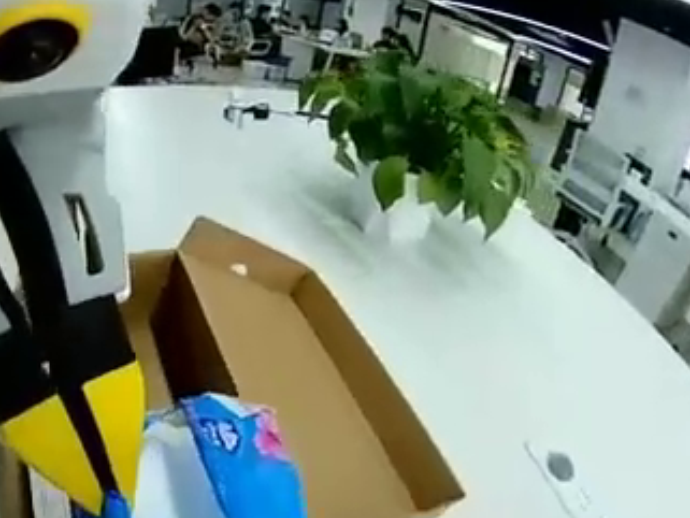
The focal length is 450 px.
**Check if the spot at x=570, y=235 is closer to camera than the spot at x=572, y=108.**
yes

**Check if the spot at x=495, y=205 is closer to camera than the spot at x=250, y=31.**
yes

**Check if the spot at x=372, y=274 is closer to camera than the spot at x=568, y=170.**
yes

